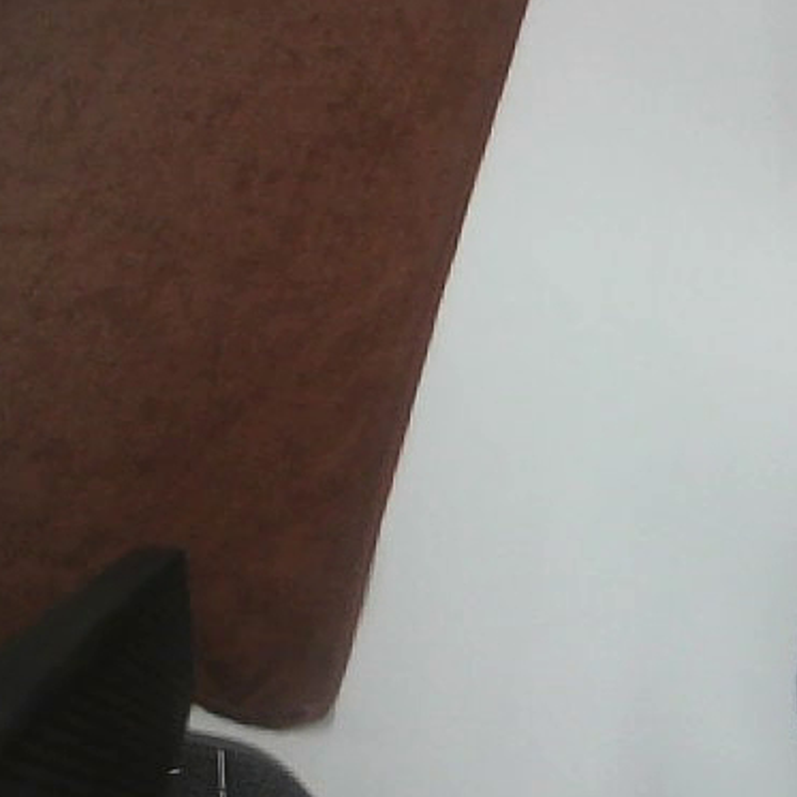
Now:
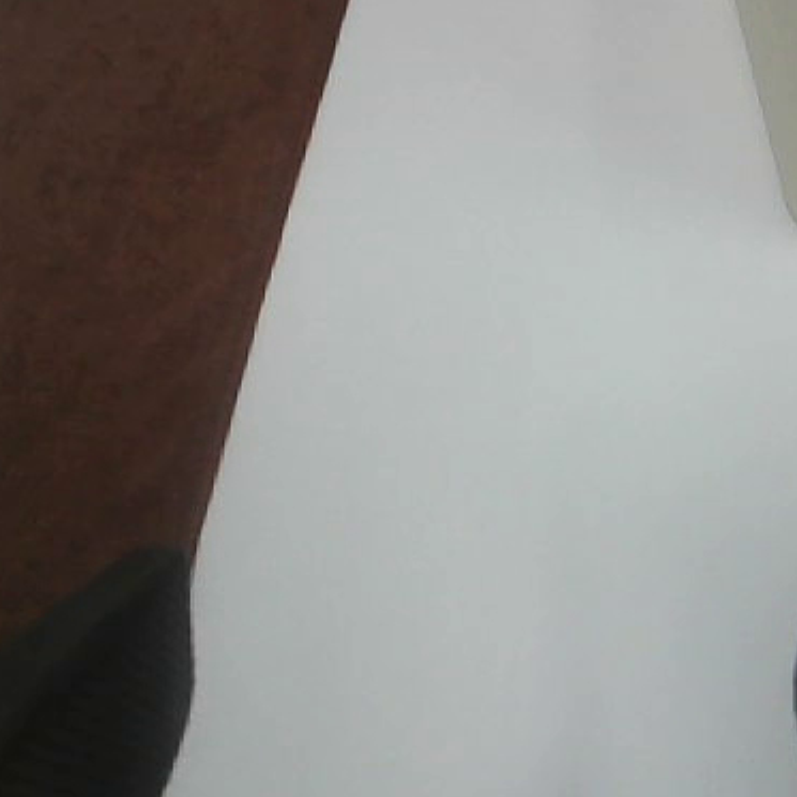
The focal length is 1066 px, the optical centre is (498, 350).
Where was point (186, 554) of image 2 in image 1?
[368, 543]
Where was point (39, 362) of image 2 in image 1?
[234, 350]
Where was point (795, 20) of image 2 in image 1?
out of view
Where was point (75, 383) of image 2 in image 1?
[267, 372]
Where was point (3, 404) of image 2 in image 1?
[200, 389]
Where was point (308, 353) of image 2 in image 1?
[486, 352]
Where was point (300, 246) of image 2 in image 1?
[479, 246]
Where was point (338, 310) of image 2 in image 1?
[516, 311]
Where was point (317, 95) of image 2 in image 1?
[497, 95]
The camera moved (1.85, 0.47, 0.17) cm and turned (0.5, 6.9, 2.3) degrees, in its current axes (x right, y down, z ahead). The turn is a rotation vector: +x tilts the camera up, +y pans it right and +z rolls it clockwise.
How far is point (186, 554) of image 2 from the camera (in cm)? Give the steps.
Match in image 1: (368, 543)
Lens distortion: small
Without the rotation = (368, 543) rotated by (-0.5, -6.9, -2.3) degrees = (243, 565)
Shift in x = 243 − 186 = 57 px
Pixels from centre = 243 − 498 = -255 px
Depth = (focal length × move right − pixels from centre × move ahead) / shift = (1066 × 1.85 − (-255) × 0.17) / 57 = (1972.1 − (-43.35)) / 57 = 2015.45 / 57 = 35.4 cm
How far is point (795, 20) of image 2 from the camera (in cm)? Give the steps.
Match in image 1: out of view, so can't triangulate
Depth by eye ≈ 44.1 cm
